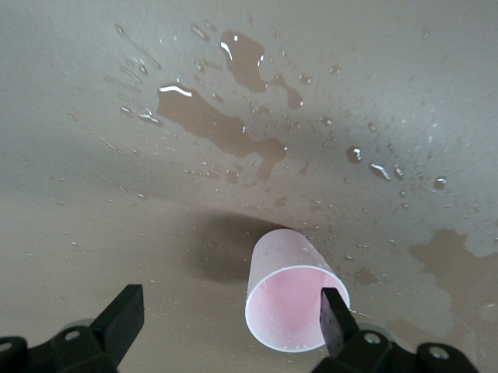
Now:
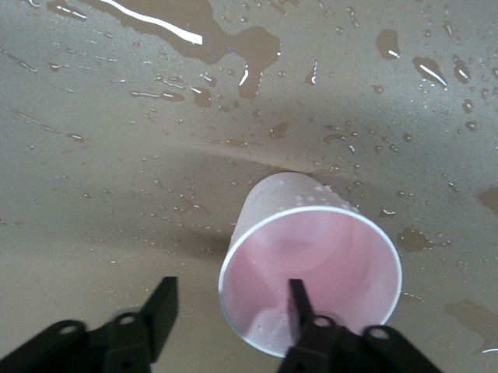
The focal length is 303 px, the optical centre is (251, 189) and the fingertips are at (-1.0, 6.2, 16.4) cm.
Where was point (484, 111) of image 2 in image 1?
[412, 197]
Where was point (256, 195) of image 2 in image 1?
[265, 248]
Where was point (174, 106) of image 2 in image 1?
[213, 181]
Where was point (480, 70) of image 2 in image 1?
[409, 173]
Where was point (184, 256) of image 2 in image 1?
[206, 280]
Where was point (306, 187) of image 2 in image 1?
[298, 247]
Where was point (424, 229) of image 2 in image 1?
[374, 270]
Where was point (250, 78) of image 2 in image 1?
[265, 168]
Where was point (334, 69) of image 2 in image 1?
[319, 167]
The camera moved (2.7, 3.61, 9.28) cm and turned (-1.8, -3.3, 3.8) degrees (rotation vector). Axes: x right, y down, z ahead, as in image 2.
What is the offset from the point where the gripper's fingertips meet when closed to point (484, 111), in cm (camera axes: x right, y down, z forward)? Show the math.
In image 1: (412, 197)
Lens distortion: small
Corrected for the turn = (412, 197) rotated by (1.8, 3.3, -3.8) degrees = (435, 176)
Shift in y = 176 - 111 = 65 px
Pixels from centre = 176 - 189 = -13 px
Depth = (focal length × move down - pixels from centre × move ahead) / shift = (303 × 3.61 - (-13) × 9.28) / 65 = (1093.83 - (-120.64)) / 65 = 1214.47 / 65 = 18.7 cm
Right of the camera ≈ 14.6 cm
Down from the camera ≈ -4.9 cm
Offset = (right, down, depth) - fingertips = (14.6, -4.9, 18.7) - (-1.0, 6.2, 16.4) = (15.6, -11.1, 2.3) cm
Is that point where the fingertips would close? no
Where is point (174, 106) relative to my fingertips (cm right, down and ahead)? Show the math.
In image 1: (213, 181)
Lens distortion: small
Corrected for the turn = (213, 181) rotated by (1.8, 3.3, -3.8) degrees = (230, 173)
Shift in y = 173 - 106 = 67 px
Pixels from centre = 173 - 189 = -16 px
Depth = (focal length × move down - pixels from centre × move ahead) / shift = (303 × 3.61 - (-16) × 9.28) / 67 = (1093.83 - (-148.48)) / 67 = 1242.31 / 67 = 18.5 cm
Right of the camera = (x - centre x) × depth / focal length = (174 - 251) × 18.5 / 303 = -4.7 cm
Down from the camera = (y - centre y) × depth / focal length = (106 - 189) × 18.5 / 303 = -5.1 cm
Offset = (right, down, depth) - fingertips = (-4.7, -5.1, 18.5) - (-1.0, 6.2, 16.4) = (-3.7, -11.3, 2.1) cm
Is that point where the fingertips would close? no
